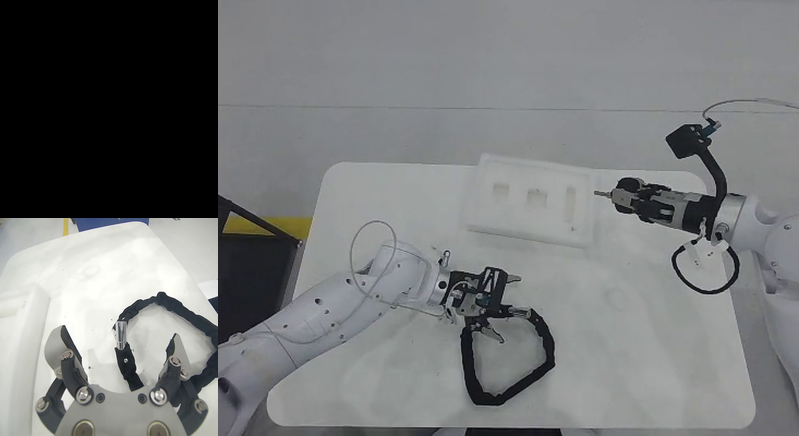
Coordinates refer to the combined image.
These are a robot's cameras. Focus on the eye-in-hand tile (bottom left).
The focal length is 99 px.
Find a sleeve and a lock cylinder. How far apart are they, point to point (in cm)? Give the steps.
Sleeve: at (202, 325), depth ≈ 17.7 cm
Lock cylinder: at (120, 337), depth ≈ 16.3 cm
Gap in the image plane ≈ 15.3 cm
Depth gap = 17.7 - 16.3 = 1.4 cm
Distance = √(gap in the image plane² + depth gap²) = √(15.3² + 1.4²) = 15.4 cm
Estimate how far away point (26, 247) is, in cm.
156.5
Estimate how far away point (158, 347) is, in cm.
18.6
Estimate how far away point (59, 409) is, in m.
0.065
